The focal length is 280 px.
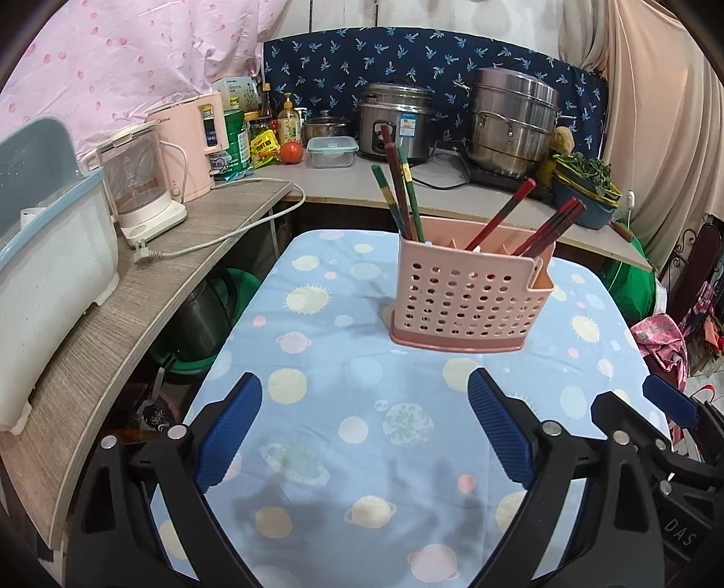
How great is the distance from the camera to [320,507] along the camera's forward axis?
0.195 meters

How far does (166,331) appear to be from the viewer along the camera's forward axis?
484mm

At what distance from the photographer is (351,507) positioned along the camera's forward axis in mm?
196

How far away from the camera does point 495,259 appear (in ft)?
0.785

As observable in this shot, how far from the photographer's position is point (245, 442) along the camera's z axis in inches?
9.36

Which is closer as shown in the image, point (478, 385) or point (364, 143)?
point (478, 385)

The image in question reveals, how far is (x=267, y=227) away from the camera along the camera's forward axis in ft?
2.110

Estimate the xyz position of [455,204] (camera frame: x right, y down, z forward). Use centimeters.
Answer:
(21.3, -20.5, 59.3)

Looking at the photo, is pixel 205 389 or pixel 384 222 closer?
pixel 205 389

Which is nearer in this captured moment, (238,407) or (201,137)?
(238,407)

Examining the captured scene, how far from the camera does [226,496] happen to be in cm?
19.0

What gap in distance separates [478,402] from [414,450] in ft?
0.583

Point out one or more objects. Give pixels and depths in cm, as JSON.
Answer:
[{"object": "rice cooker", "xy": [398, 120], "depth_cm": 70.0}, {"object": "pink perforated utensil holder", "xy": [462, 299], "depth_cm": 27.9}, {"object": "kettle", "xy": [145, 190], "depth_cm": 41.3}, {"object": "loose power plug", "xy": [147, 254], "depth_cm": 33.2}, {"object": "blue planet-print cloth", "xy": [362, 430], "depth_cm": 25.6}, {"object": "steel steamer pot", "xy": [512, 122], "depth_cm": 55.6}]

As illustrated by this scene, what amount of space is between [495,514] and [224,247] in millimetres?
495

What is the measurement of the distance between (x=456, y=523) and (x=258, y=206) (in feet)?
1.870

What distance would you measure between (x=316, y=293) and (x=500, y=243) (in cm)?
26.4

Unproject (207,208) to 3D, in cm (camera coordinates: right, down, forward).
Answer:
(-32.4, -17.8, 49.8)

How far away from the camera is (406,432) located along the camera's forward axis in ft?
0.835
